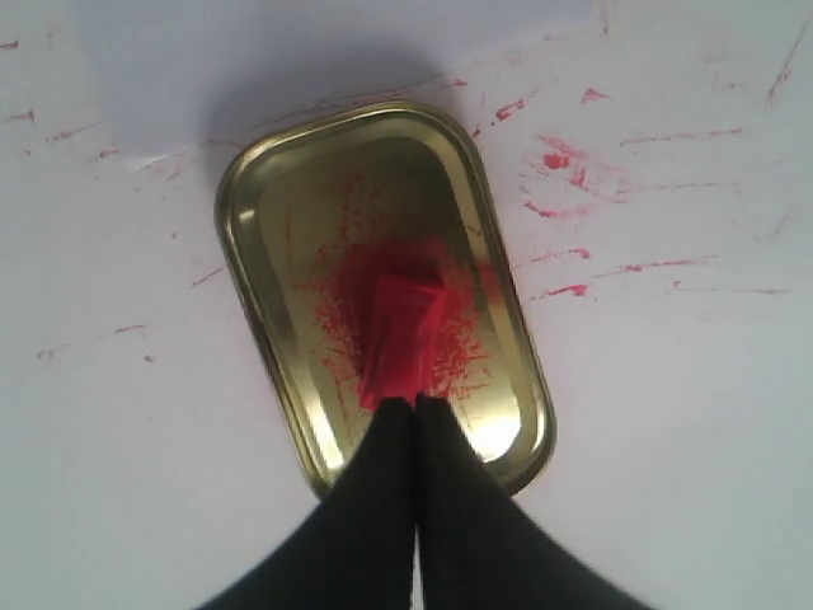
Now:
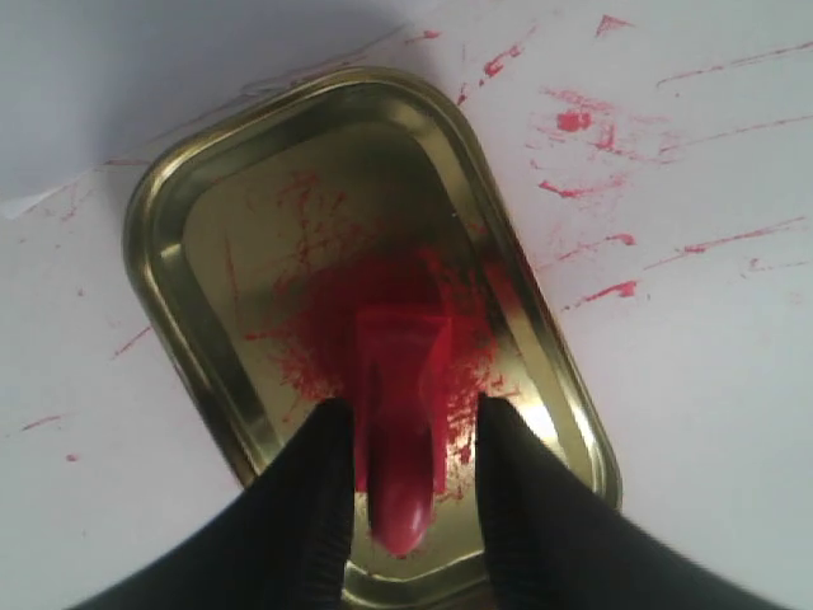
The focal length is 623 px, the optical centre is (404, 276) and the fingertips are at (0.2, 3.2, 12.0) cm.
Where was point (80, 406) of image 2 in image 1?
[161, 320]
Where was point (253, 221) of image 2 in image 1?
[310, 201]
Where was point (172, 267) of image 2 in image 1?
[246, 226]
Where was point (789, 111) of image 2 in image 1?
[716, 177]
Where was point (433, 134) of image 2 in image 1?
[452, 156]
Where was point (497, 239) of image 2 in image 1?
[488, 241]
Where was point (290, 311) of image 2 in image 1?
[327, 272]
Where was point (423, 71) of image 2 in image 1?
[451, 109]
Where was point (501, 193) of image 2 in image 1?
[495, 207]
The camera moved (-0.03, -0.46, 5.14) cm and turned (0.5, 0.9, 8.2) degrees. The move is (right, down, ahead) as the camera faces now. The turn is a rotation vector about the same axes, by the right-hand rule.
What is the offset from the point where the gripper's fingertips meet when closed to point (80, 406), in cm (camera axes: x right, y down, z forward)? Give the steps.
In image 1: (161, 320)
Lens distortion: small
Without the rotation = (161, 320) rotated by (-0.5, -0.9, -8.2) degrees = (159, 361)
Parallax in x = 159 - 80 = 79 px
Pixels from centre = 159 - 404 = -245 px
Depth = (focal length × move right - pixels from centre × move ahead) / parallax = (623 × (-0.03) - (-245) × 5.14) / 79 = (-18.69 - (-1259.3)) / 79 = 1240.61 / 79 = 15.7 cm
Right of the camera ≈ -8.0 cm
Down from the camera ≈ 3.2 cm
Offset = (right, down, depth) - fingertips = (-8.0, 3.2, 15.7) - (0.2, 3.2, 12.0) = (-8.2, 0.0, 3.7) cm
Would the fingertips close on that exact spot? no
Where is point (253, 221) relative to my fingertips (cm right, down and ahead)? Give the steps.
In image 1: (310, 201)
Lens distortion: small
Without the rotation = (310, 201) rotated by (-0.5, -0.9, -8.2) degrees = (291, 221)
Parallax in x = 291 - 253 = 38 px
Pixels from centre = 291 - 404 = -113 px
Depth = (focal length × move right - pixels from centre × move ahead) / parallax = (623 × (-0.03) - (-113) × 5.14) / 38 = (-18.69 - (-580.82)) / 38 = 562.13 / 38 = 14.8 cm
Right of the camera = (x - centre x) × depth / focal length = (253 - 404) × 14.8 / 623 = -3.6 cm
Down from the camera = (y - centre y) × depth / focal length = (221 - 276) × 14.8 / 623 = -1.3 cm
Offset = (right, down, depth) - fingertips = (-3.6, -1.3, 14.8) - (0.2, 3.2, 12.0) = (-3.8, -4.5, 2.8) cm
Would the fingertips close on that exact spot? no
